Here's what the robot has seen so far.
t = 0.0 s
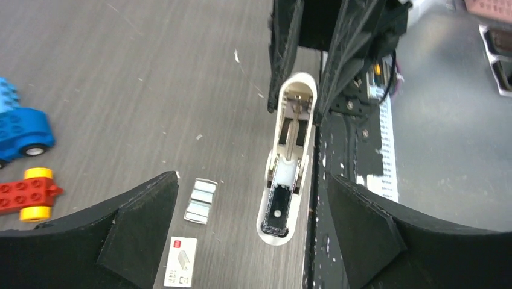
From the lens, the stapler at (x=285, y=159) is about 171 mm away.
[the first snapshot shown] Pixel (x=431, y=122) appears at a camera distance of 462 mm.
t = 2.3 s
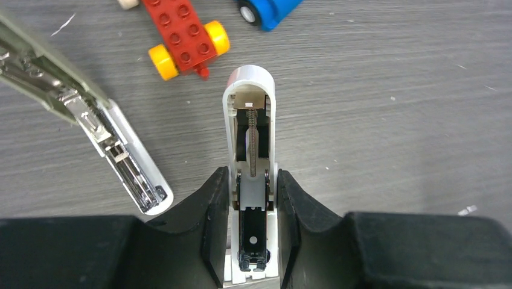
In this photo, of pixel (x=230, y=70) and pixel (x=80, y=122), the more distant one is pixel (x=230, y=70).
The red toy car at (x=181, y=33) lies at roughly 200 mm from the camera.
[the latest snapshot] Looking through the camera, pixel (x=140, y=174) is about 206 mm away.
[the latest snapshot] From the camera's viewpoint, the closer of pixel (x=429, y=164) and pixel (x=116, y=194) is pixel (x=116, y=194).
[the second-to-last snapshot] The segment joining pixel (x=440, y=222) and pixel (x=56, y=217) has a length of 396 mm.
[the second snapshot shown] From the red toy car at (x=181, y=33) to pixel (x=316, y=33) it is 129 mm.
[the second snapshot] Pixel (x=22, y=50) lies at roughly 129 mm from the camera.
